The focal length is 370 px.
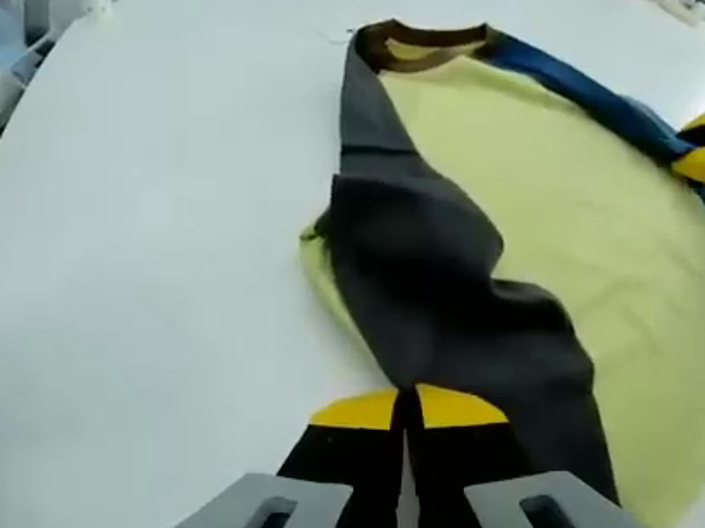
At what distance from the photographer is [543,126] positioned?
9.77 inches

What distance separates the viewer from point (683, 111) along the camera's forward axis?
0.947 ft

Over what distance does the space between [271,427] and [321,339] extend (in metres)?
0.049

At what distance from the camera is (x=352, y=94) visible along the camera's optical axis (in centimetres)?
24.2

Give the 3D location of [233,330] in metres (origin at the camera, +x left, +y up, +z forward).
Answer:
(0.060, -0.034, 0.176)

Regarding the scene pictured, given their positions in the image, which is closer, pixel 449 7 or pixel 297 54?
pixel 297 54

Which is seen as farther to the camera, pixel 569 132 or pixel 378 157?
pixel 569 132

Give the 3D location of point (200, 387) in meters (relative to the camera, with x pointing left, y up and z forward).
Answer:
(0.075, -0.060, 0.160)

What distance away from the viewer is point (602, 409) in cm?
14.0

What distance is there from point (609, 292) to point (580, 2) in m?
0.706

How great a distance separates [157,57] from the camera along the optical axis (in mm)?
339

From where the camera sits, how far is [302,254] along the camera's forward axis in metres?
0.194

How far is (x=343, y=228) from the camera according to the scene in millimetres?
177

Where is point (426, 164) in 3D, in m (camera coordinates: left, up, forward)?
(-0.046, 0.062, 0.219)

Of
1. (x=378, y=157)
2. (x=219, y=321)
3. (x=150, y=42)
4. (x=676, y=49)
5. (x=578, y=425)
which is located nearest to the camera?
(x=578, y=425)

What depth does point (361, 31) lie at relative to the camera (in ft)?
0.814

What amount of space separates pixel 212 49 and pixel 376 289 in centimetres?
34.2

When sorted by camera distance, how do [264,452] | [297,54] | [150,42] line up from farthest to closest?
[150,42], [297,54], [264,452]

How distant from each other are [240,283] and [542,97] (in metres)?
0.283

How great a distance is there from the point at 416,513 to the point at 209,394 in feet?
0.348

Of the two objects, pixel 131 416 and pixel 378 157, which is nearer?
pixel 131 416

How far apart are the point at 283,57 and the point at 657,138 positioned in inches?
14.27

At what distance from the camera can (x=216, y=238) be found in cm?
20.4
